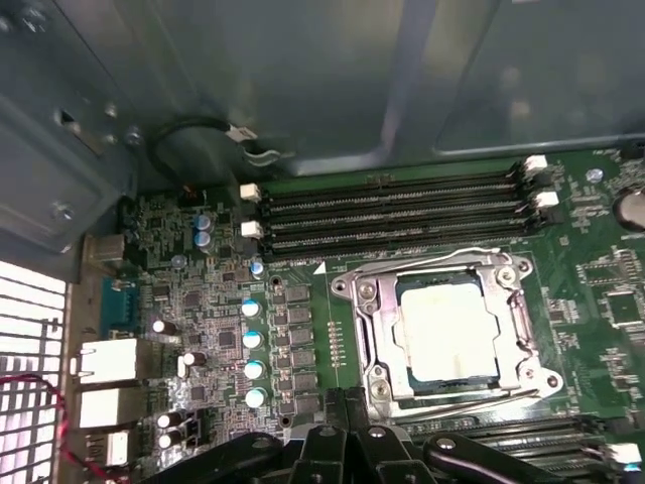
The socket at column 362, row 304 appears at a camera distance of 7.7 in.
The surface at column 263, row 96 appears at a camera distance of 6.4 in.
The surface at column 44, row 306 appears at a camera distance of 6.1 in.
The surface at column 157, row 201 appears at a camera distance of 8.7 in.
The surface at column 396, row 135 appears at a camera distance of 7.8 in.
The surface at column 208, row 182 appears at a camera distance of 8.5 in.
